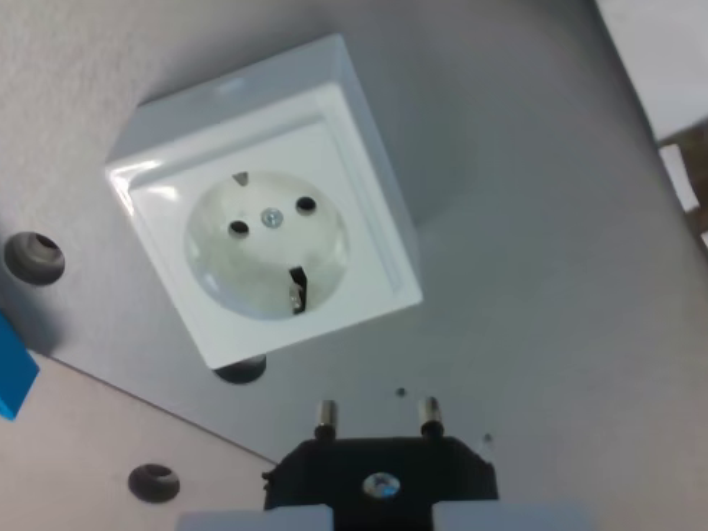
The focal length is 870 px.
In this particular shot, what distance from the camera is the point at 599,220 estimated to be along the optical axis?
264mm

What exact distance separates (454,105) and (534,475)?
5.30 inches

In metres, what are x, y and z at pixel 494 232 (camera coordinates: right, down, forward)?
(0.042, -0.010, 0.265)

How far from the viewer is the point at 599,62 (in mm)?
244

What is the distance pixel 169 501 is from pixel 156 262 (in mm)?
126

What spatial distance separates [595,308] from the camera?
0.277 m

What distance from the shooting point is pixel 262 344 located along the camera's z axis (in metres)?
0.229

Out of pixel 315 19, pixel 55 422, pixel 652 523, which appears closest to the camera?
pixel 315 19

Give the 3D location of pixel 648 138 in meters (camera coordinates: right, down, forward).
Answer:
(0.083, -0.036, 0.253)

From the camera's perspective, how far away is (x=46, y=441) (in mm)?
299

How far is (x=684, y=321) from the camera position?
27.9 centimetres

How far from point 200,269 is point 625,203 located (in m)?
0.126

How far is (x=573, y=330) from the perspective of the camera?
0.919 feet

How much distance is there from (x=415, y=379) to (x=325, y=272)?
0.077m

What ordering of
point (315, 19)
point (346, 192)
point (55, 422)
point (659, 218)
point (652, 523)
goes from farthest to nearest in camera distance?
1. point (652, 523)
2. point (55, 422)
3. point (659, 218)
4. point (315, 19)
5. point (346, 192)

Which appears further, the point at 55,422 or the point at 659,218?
the point at 55,422

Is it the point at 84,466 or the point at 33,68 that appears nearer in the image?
the point at 33,68

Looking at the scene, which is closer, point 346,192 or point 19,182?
point 346,192

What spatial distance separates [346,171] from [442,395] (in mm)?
111

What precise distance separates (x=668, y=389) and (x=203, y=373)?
151mm

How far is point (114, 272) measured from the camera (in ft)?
0.890

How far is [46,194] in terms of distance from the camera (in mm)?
260

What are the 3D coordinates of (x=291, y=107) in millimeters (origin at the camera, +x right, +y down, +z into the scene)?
(-14, -36, 202)
